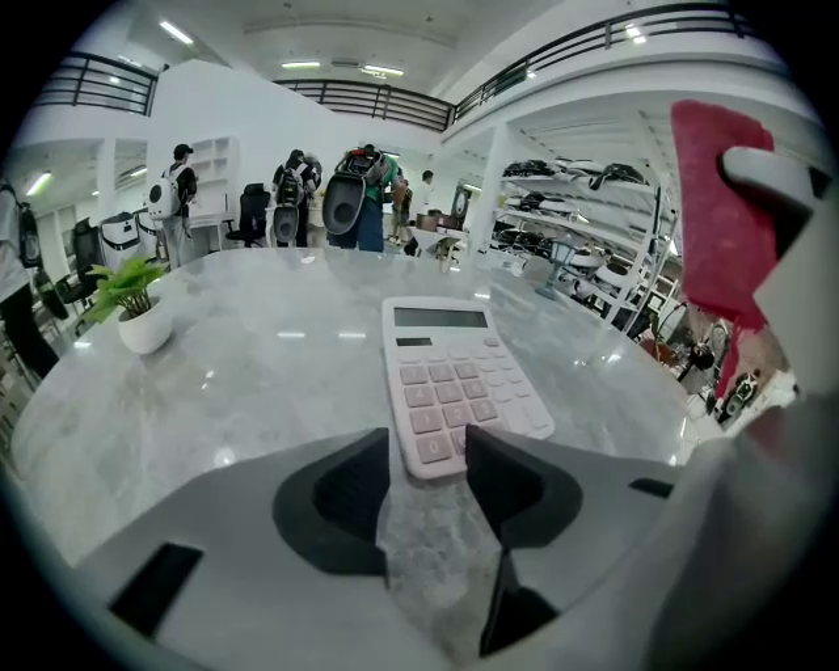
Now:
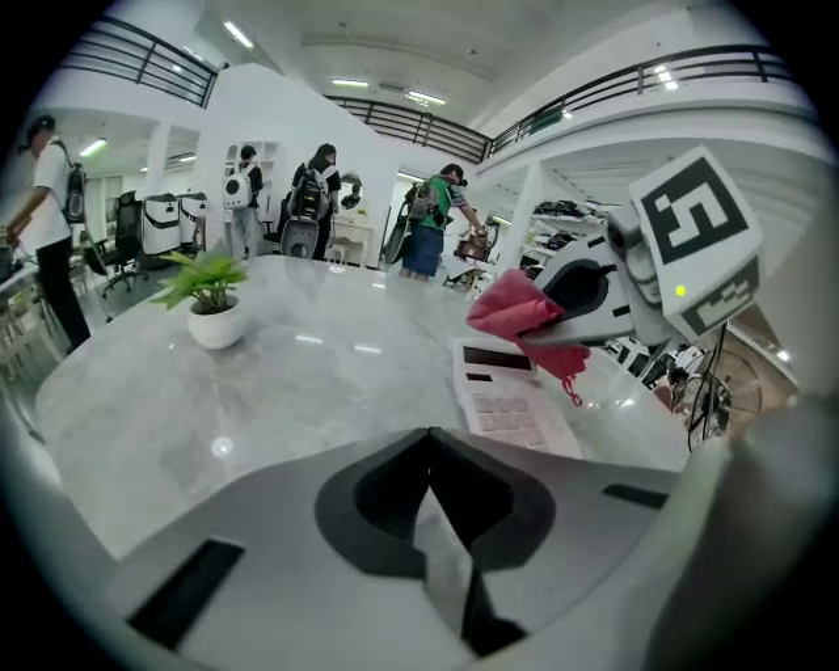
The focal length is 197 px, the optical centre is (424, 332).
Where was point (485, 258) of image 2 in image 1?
[458, 227]
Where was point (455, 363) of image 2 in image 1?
[384, 328]
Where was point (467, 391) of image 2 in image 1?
[395, 359]
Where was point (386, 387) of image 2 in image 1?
[306, 367]
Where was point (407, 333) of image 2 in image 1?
[346, 306]
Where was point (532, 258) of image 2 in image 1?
[506, 223]
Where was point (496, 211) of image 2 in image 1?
[466, 179]
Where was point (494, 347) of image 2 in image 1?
[437, 306]
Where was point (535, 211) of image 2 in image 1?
[504, 174]
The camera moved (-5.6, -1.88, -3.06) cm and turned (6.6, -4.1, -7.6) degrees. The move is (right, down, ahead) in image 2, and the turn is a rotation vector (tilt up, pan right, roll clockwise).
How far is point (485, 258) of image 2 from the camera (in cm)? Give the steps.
Same point in image 1: (458, 227)
Lens distortion: small
With the camera's turn undone = (458, 227) rotated by (-6.6, 4.1, 7.6) degrees = (482, 259)
Parallax in x = 482 - 485 = -3 px, too small to triangulate
Estimated depth ≈ 214.0 cm
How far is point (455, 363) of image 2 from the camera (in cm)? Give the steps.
Same point in image 1: (384, 328)
Lens distortion: small
With the camera's turn undone = (384, 328) rotated by (-6.6, 4.1, 7.6) degrees = (398, 346)
Parallax in x = 398 - 455 = -57 px
Pixels from centre = 398 - 424 = -26 px
Depth = (focal length · move right - pixels from centre · move ahead) / parallax = (197 · (-5.6) - (-26) · (-3.06)) / (-57) = (-1103.2 - 79.56) / (-57) = -1182.76 / (-57) = 20.8 cm
